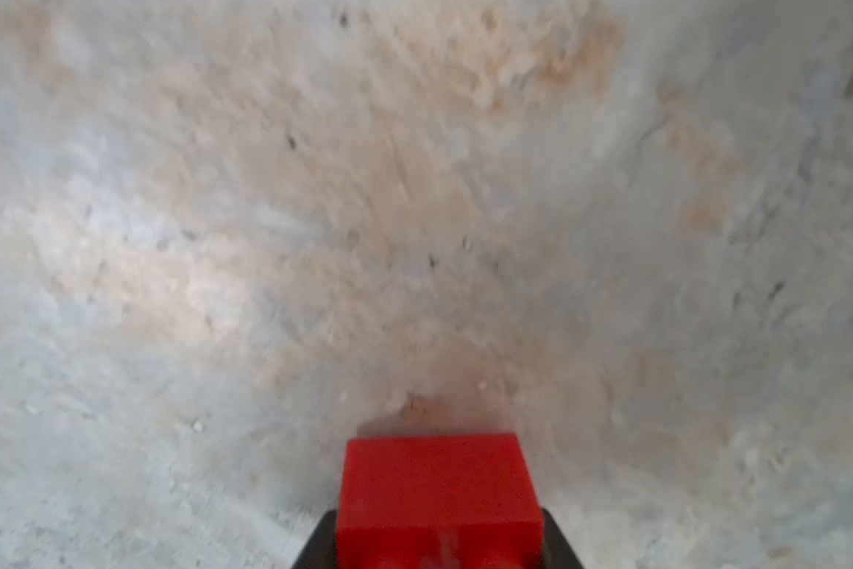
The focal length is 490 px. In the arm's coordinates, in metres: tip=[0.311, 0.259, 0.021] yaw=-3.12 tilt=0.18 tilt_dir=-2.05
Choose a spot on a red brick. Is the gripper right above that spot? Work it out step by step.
Red brick: pixel (437, 537)
Where the gripper would land: (432, 530)
Offset right in the image ≈ -0.001 m
Offset up in the image ≈ 0.015 m
Image right, in the arm's axes = (cos(yaw), sin(yaw)) = (cos(-3.12), sin(-3.12)) = (-1.000, -0.022)
Image up, in the arm's axes = (-sin(yaw), cos(yaw)) = (0.022, -1.000)
Move = offset right × image right + offset up × image up = -0.001 × (-1.000, -0.022) + 0.015 × (0.022, -1.000) = (0.001, -0.015) m
New position = tip + move = (0.311, 0.259) + (0.001, -0.015) = (0.312, 0.244) m
Distance to move = √(0.001² + (-0.015)²) = 0.015 m
Lined up (within 0.02 m)? 0.015 < 0.02, so yes
